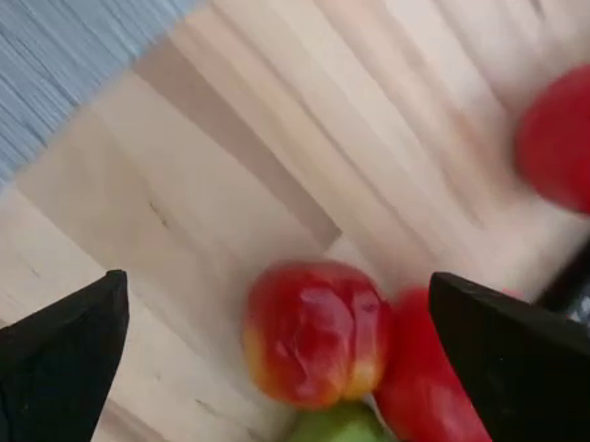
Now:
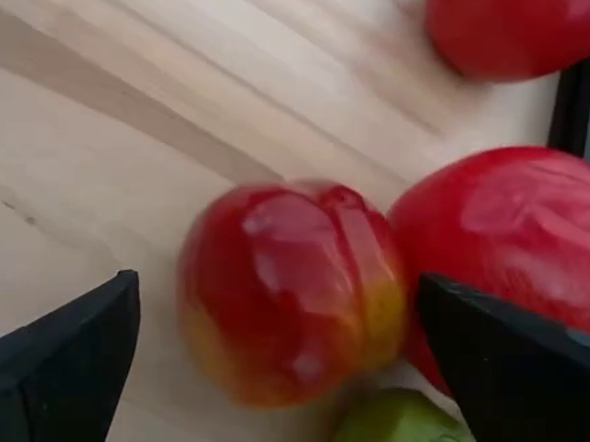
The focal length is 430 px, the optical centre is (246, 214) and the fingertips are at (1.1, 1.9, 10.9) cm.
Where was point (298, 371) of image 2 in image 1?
[298, 392]
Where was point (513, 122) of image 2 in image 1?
[551, 231]
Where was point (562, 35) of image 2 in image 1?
out of view
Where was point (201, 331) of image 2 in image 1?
[252, 344]
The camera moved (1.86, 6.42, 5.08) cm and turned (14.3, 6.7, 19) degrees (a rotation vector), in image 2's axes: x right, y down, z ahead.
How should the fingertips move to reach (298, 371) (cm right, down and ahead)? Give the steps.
In image 1: (298, 392)
Lens distortion: small
With the camera's turn undone = (298, 392) rotated by (-14.3, -6.7, -19) degrees = (333, 506)
Shift in y = 506 - 371 = 135 px
Pixels from centre = 506 - 214 = 292 px
Depth = (focal length * move down - pixels from centre * move ahead) / shift = (430 * 6.42 - 292 * 5.08) / 135 = (2760.6 - 1483.36) / 135 = 1277.24 / 135 = 9.5 cm
Right of the camera = (x - centre x) * depth / focal length = (298 - 246) * 9.5 / 430 = 1.1 cm
Down from the camera = (y - centre y) * depth / focal length = (371 - 214) * 9.5 / 430 = 3.5 cm
Offset = (right, down, depth) - fingertips = (1.1, 3.5, 9.5) - (1.1, 1.9, 10.9) = (0.0, 1.6, -1.4) cm
Would the fingertips close on that exact spot? maybe
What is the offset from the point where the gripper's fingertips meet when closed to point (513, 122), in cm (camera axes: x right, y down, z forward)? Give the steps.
In image 1: (551, 231)
Lens distortion: small
With the camera's turn undone = (551, 231) rotated by (-14.3, -6.7, -19) degrees = (491, 246)
Shift in y = 246 - 122 = 124 px
Pixels from centre = 246 - 214 = 32 px
Depth = (focal length * move down - pixels from centre * move ahead) / shift = (430 * 6.42 - 32 * 5.08) / 124 = (2760.6 - 162.56) / 124 = 2598.04 / 124 = 21.0 cm
Right of the camera ≈ 13.2 cm
Down from the camera ≈ -4.5 cm
Offset = (right, down, depth) - fingertips = (13.2, -4.5, 21.0) - (1.1, 1.9, 10.9) = (12.1, -6.4, 10.1) cm
Would the fingertips close on that exact spot? no
